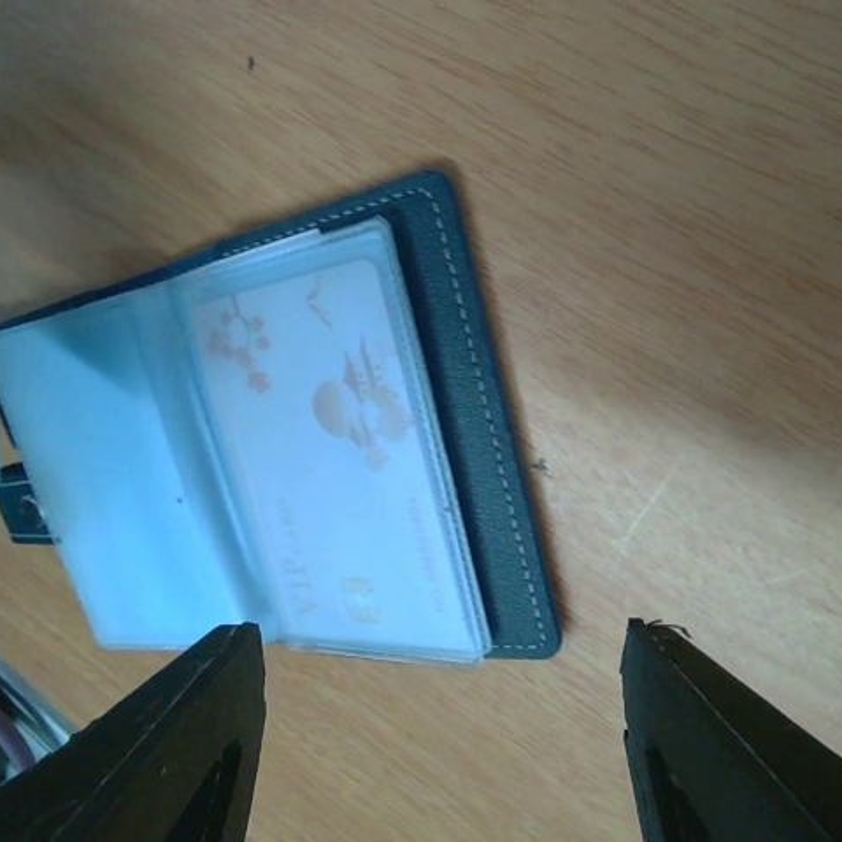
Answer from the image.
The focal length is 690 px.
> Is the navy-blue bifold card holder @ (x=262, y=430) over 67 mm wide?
Yes
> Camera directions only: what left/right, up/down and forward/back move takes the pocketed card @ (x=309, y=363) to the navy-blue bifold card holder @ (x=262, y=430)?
13 mm to the left, 14 mm down, 12 mm forward
